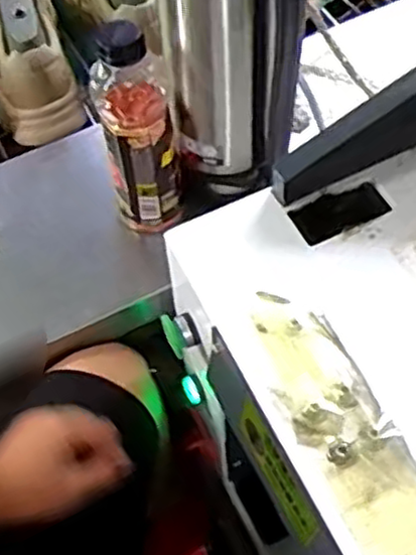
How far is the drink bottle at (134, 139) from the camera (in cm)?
67.0
